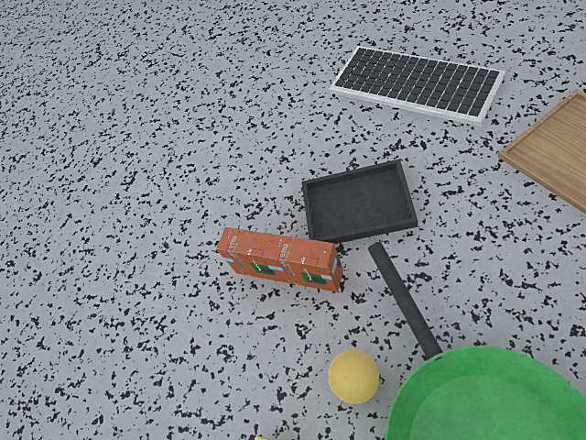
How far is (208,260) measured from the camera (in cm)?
77.8

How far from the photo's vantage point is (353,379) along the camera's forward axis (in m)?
0.56

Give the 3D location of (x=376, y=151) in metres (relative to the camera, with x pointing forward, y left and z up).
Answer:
(0.809, -0.151, 0.123)

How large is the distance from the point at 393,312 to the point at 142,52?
0.93 m

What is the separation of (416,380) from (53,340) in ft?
1.98

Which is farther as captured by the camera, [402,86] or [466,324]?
[402,86]

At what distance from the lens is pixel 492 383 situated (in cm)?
57.0

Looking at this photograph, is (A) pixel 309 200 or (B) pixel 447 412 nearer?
(B) pixel 447 412

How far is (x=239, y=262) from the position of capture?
2.292 ft

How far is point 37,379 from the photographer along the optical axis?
2.436 ft

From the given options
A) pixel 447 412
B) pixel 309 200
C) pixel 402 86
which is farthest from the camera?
pixel 402 86

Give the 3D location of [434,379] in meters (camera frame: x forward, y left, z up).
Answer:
(0.576, -0.182, -0.204)

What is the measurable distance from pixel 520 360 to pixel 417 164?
35.6cm

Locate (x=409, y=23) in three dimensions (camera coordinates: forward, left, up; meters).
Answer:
(0.962, -0.250, 0.421)

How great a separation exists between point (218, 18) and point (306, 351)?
2.923 feet

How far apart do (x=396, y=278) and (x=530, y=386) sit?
204mm

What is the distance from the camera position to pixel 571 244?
63.9 centimetres

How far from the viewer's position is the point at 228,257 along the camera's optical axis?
2.268 ft

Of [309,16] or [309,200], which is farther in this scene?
[309,16]

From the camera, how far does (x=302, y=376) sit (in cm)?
63.7

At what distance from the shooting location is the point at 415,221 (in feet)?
2.29

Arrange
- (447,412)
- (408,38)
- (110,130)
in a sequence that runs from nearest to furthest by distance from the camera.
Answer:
(447,412) → (408,38) → (110,130)

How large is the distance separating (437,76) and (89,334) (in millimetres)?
775
